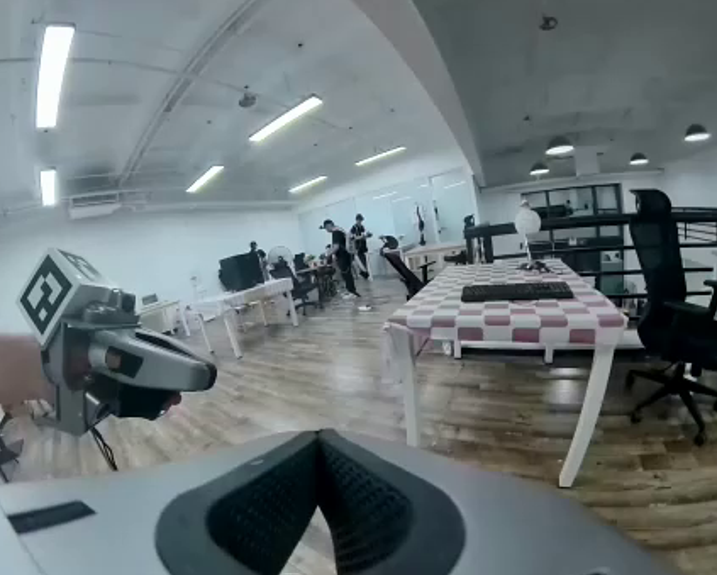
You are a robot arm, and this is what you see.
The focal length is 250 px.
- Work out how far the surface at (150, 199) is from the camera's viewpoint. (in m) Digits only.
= 4.14
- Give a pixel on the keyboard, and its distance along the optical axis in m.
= (519, 292), 0.93 m
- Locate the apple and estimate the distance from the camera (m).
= No apple visible.
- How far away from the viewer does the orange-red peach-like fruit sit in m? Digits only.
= Not visible.
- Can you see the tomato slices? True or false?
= False.
